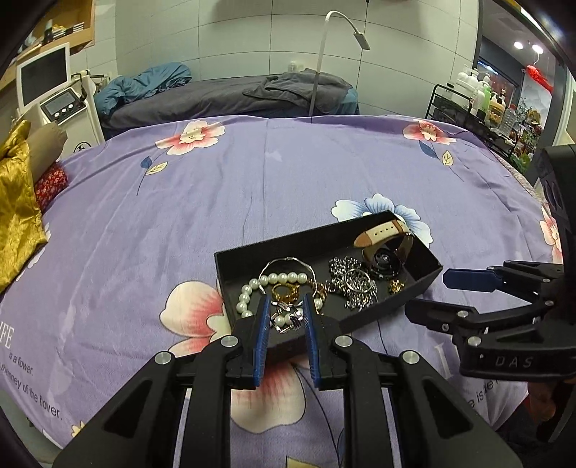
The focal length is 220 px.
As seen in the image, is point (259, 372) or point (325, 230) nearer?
point (259, 372)

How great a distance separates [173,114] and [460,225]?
3.730 ft

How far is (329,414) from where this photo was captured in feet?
0.436

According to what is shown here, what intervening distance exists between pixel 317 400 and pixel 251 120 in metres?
0.565

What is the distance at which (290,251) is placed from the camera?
0.701 feet

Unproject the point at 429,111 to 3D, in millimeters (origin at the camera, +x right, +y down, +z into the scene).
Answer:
(840, -780, 936)

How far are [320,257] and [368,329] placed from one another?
9.1cm

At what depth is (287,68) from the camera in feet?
3.722

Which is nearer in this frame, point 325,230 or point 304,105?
point 325,230

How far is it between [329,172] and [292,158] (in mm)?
75

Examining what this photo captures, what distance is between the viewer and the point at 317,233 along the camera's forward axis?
0.212 m

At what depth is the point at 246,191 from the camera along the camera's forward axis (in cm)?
31.4

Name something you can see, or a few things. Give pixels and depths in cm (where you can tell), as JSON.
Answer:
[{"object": "small silver ring", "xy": [287, 319]}, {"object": "black tray", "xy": [424, 279], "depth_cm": 17.1}]

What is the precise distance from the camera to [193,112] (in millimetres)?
795

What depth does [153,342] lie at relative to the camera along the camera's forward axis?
15.8cm

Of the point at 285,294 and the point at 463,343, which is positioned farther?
the point at 285,294

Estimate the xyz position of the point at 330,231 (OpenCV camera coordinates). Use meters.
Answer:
(0.042, -0.011, 0.217)

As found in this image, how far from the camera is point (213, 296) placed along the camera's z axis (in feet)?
0.650
